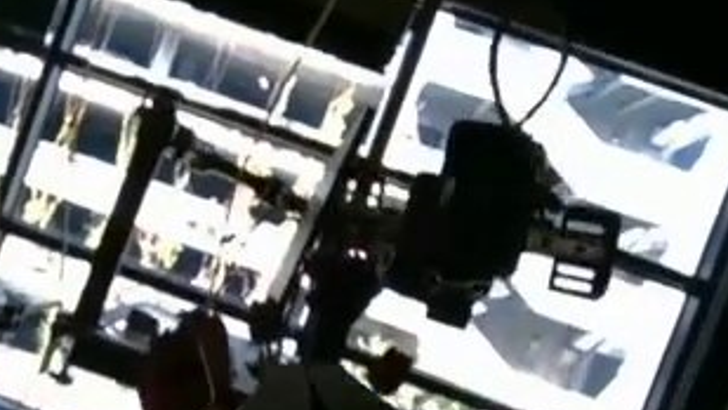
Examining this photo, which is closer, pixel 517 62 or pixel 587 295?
pixel 587 295

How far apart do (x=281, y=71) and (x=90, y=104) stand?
906 mm

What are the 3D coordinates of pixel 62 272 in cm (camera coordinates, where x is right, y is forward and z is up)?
(-143.4, 344.8, -31.3)

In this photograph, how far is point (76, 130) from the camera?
11.375 ft

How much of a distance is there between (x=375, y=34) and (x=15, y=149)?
1.768 meters

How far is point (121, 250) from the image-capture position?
1227 millimetres

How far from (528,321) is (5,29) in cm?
278.5

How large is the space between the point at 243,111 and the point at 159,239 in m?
0.715

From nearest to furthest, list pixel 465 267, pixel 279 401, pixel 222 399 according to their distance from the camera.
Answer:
pixel 279 401
pixel 222 399
pixel 465 267

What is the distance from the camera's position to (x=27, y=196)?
3442mm

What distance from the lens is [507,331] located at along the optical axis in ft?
11.905

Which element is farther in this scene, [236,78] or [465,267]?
[236,78]

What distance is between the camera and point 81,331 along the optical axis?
1164 mm

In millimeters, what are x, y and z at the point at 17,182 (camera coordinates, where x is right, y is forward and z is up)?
(-1645, 3437, 115)

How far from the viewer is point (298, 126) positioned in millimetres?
3596

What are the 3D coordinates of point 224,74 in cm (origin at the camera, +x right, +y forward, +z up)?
(-65.5, 355.4, 60.7)

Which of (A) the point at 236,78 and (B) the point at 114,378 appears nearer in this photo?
(B) the point at 114,378

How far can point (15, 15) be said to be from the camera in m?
3.426

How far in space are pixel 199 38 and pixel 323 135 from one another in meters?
0.732

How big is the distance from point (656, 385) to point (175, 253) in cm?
228.0

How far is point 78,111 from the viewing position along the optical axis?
3.467 metres

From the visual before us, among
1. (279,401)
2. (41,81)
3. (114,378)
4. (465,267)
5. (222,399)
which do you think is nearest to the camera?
(279,401)

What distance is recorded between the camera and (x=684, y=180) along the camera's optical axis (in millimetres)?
3768
